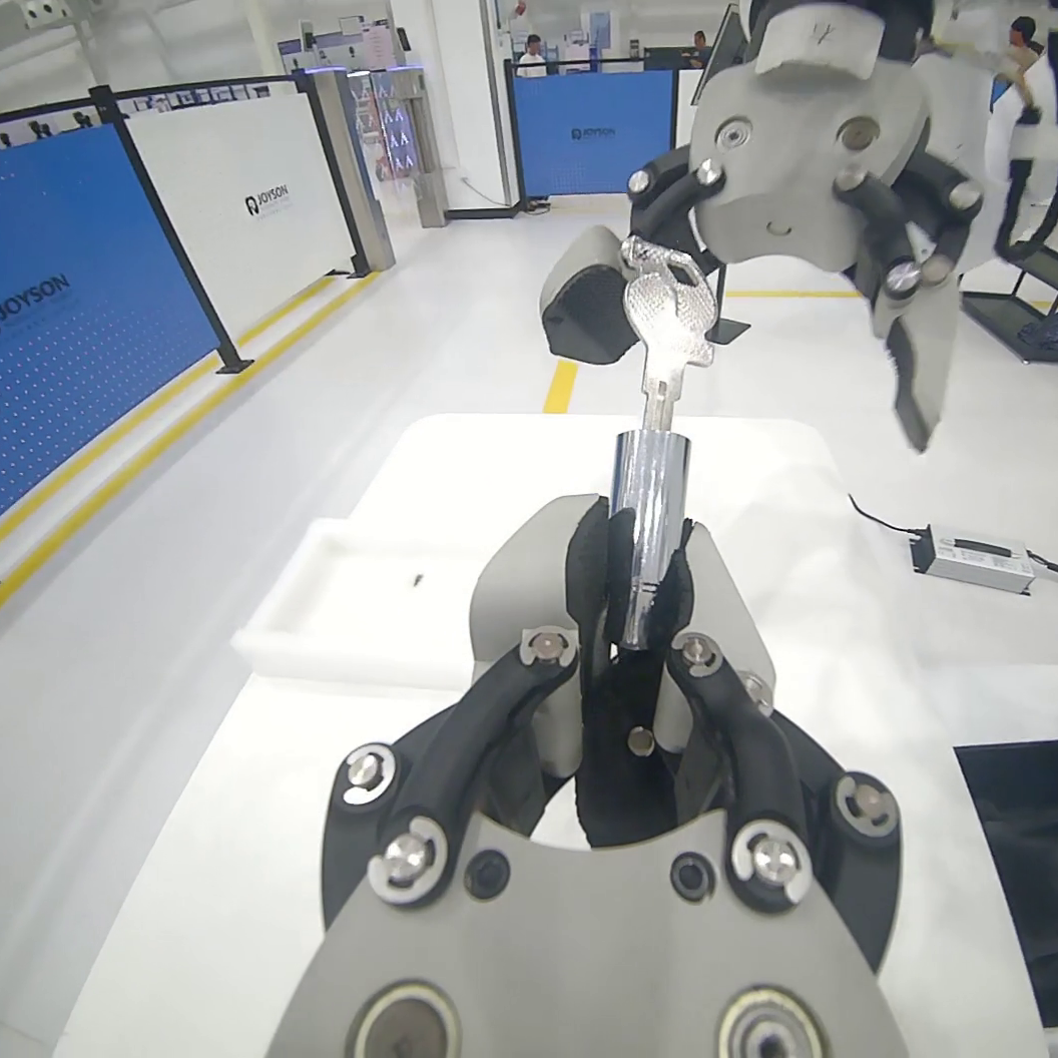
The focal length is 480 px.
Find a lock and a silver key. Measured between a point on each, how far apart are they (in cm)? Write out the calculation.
Lock: at (651, 501), depth ≈ 11.7 cm
Silver key: at (667, 331), depth ≈ 12.7 cm
Difference in the image plane ≈ 4.6 cm
Depth difference = 12.7 - 11.7 = 1.0 cm
Straight-line distance = sqrt(difference in the image plane^2 + depth difference^2) = sqrt(4.6^2 + 1.0^2) = 4.7 cm
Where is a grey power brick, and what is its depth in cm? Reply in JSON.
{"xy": [973, 556], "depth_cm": 121.8}
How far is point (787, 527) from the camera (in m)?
0.532
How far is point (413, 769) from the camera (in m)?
0.067
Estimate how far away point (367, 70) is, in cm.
347.3
